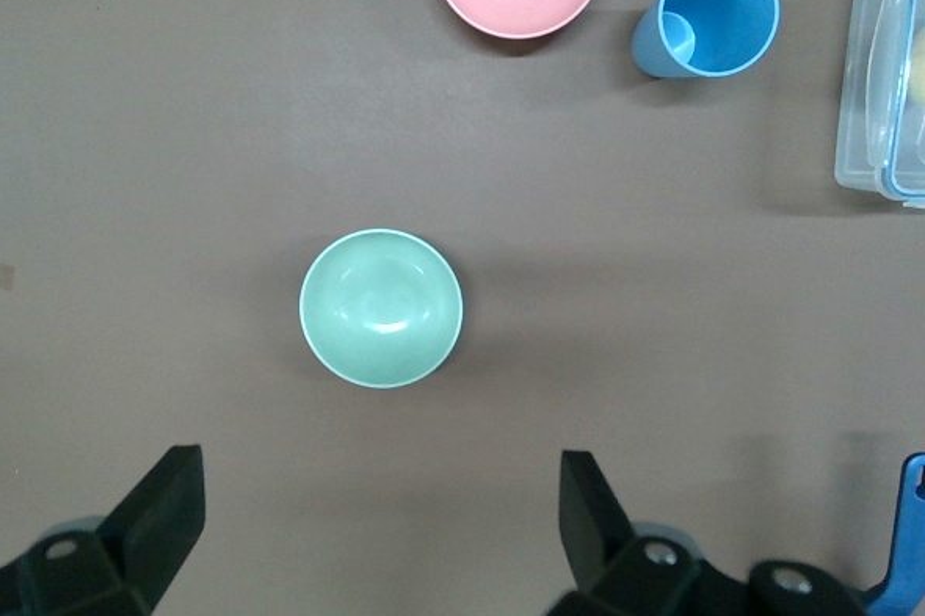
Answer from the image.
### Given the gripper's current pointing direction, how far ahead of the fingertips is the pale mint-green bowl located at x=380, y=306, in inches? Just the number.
15.3

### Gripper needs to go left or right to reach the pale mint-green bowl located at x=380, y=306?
left

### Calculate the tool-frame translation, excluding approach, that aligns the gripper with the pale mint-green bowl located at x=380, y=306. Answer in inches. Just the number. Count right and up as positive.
(-1.1, -1.7)

